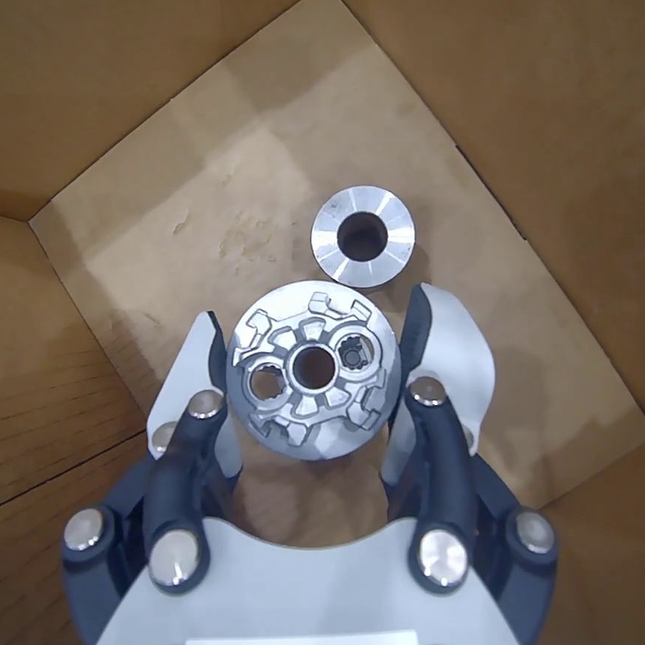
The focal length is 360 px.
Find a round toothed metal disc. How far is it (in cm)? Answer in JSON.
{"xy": [312, 370], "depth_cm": 10.9}
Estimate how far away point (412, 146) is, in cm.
17.6
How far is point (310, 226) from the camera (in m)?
0.182
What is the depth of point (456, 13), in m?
0.116
